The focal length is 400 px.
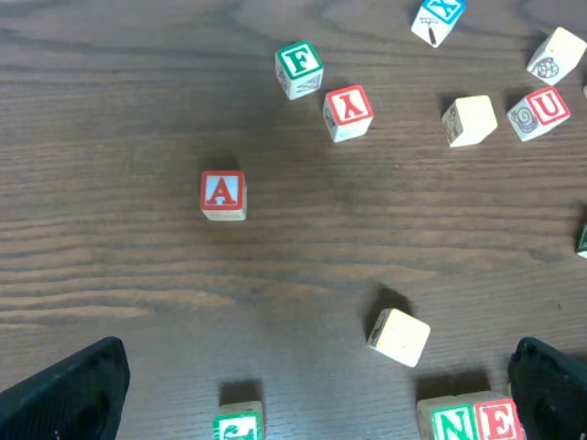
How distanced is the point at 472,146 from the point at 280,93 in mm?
173

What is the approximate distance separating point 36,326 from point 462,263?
1.062ft

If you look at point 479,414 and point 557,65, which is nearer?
point 479,414

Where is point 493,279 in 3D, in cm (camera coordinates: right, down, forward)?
(16.1, 4.8, 31.0)

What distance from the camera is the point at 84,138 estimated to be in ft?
1.075

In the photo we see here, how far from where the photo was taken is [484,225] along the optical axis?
12.61 inches

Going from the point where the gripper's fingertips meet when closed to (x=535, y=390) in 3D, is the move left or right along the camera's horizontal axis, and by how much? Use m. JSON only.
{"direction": "right", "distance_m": 0.045}

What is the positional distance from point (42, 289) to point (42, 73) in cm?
17.9

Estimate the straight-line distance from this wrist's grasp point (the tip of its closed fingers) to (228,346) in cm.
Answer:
21.2

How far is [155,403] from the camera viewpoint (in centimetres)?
28.2

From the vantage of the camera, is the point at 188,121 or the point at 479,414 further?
the point at 188,121

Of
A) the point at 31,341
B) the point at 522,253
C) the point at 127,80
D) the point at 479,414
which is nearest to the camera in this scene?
the point at 479,414

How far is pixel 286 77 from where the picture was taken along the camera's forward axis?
32.0 centimetres

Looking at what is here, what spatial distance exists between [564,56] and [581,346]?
0.799ft

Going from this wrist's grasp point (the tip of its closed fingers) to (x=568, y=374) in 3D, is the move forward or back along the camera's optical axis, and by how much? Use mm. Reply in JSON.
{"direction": "back", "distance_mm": 25}

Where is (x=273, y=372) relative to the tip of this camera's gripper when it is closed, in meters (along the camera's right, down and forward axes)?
(-0.019, 0.077, 0.194)

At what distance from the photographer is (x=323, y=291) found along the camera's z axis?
0.997 ft

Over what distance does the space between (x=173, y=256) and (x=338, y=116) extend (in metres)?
0.165

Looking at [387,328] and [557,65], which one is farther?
[557,65]

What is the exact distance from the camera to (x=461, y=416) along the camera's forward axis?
257 mm

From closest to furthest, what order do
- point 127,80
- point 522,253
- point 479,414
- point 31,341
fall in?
point 479,414, point 31,341, point 522,253, point 127,80

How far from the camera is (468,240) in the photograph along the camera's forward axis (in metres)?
0.317

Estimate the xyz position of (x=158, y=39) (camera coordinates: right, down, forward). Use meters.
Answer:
(-0.117, -0.157, 0.352)

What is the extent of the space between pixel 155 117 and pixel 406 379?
28.7 cm

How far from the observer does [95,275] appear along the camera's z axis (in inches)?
11.89

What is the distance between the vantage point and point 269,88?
13.54 inches

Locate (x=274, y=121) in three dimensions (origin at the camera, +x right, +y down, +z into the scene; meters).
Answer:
(-0.016, -0.083, 0.336)
